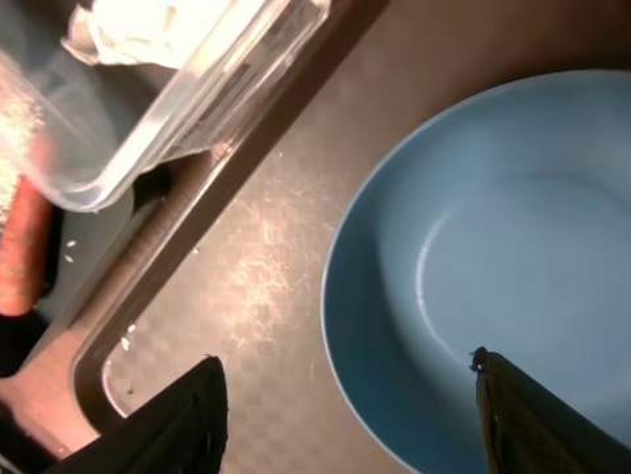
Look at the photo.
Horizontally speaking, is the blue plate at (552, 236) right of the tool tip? Yes
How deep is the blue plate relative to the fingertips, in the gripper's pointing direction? 4.9 in
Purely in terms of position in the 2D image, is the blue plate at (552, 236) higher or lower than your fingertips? Higher
